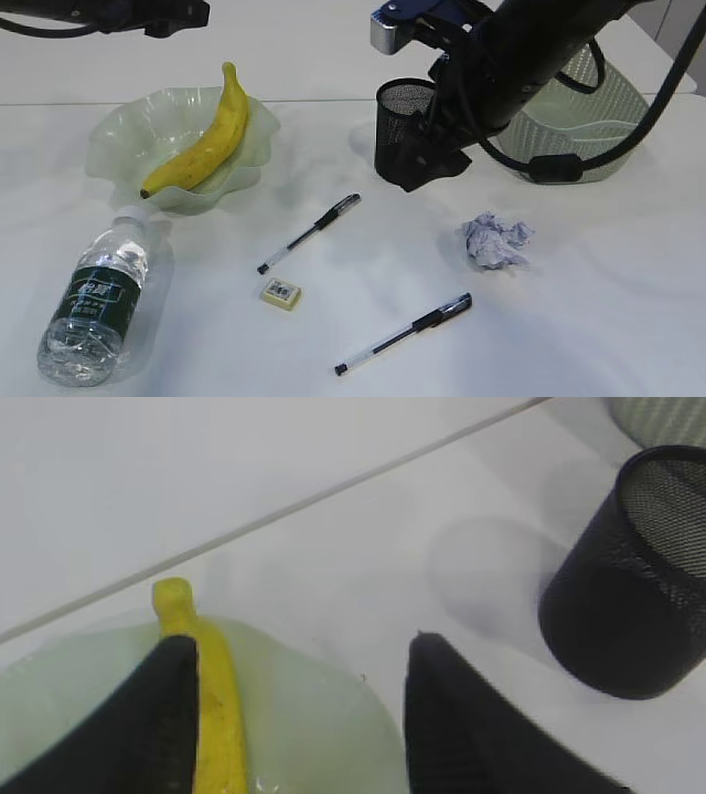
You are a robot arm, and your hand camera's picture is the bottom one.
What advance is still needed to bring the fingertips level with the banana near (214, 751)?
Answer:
~12.2 centimetres
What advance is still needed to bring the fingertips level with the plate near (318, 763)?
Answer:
~13.4 centimetres
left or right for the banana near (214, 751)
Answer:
left
